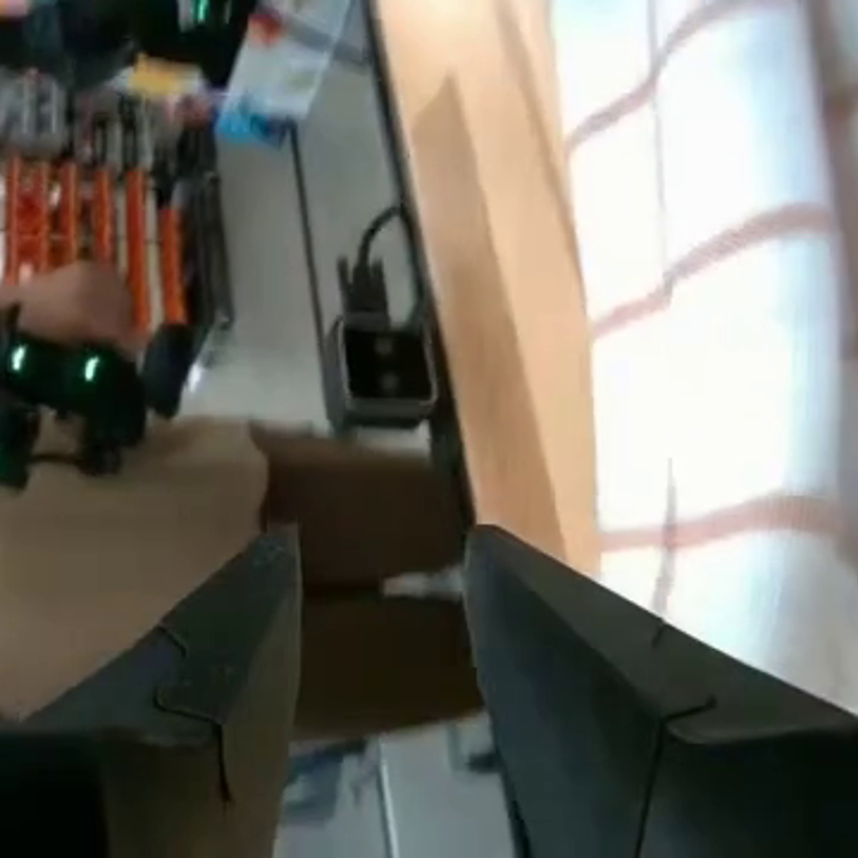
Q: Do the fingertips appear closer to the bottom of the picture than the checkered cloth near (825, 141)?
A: Yes.
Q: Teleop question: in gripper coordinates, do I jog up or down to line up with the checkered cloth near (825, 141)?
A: Move the gripper up.
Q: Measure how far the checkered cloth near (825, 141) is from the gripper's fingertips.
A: I estimate 6 inches.
